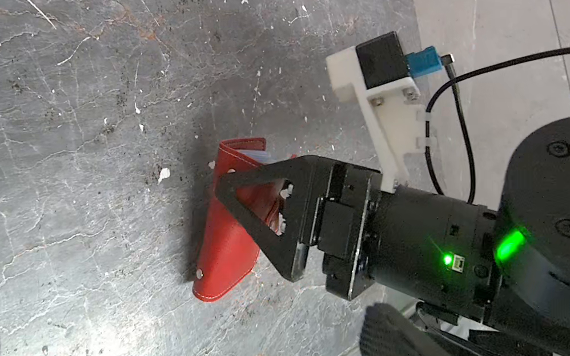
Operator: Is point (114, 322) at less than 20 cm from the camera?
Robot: No.
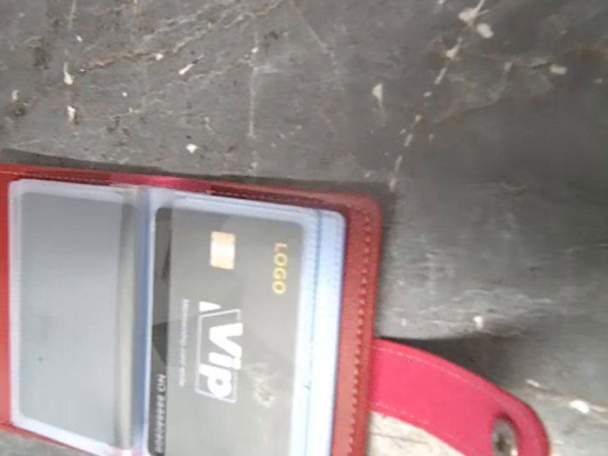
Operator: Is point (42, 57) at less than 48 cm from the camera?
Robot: Yes.
